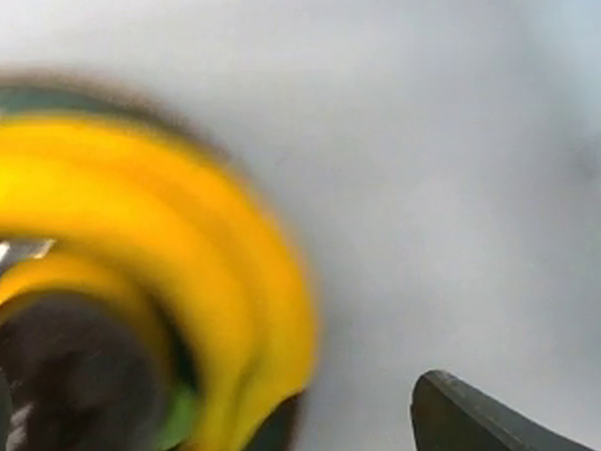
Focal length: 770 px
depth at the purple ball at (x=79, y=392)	18.8 cm.
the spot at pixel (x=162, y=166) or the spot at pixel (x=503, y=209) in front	The spot at pixel (x=162, y=166).
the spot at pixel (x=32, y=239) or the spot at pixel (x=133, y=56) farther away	The spot at pixel (x=133, y=56).
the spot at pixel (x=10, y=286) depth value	24.7 cm.
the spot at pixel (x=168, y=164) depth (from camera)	24.5 cm.
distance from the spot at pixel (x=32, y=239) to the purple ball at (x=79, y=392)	7.4 cm.
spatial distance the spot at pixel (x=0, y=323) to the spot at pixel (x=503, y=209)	21.6 cm.
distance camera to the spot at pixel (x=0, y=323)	20.3 cm.
